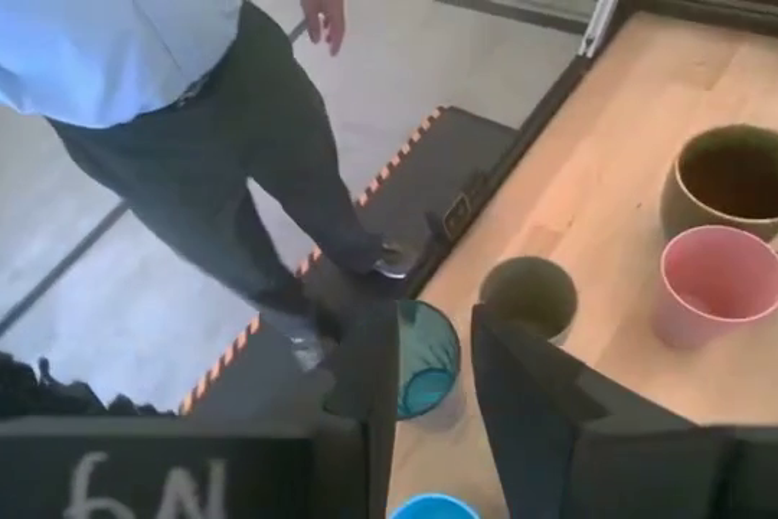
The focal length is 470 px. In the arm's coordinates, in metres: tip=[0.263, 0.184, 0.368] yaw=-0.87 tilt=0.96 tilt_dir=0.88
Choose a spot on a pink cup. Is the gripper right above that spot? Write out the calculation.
Pink cup: at (723, 271)
Going straight down, the gripper lands at: (500, 507)
Offset right in the image ≈ 0.213 m
Offset up in the image ≈ 0.168 m
Image right, in the arm's axes = (cos(yaw), sin(yaw)) = (cos(-0.87), sin(-0.87)) = (0.645, -0.764)
Image up, in the arm's axes = (-sin(yaw), cos(yaw)) = (0.764, 0.645)
Move = offset right × image right + offset up × image up = 0.213 × (0.645, -0.764) + 0.168 × (0.764, 0.645) = (0.266, -0.054) m
Goal = tip + move = (0.263, 0.184) + (0.266, -0.054) = (0.529, 0.130) m
Length of the move = √(0.266² + (-0.054)²) = 0.271 m
Lined up (within 0.02 m)? 0.271 ≥ 0.02, so no
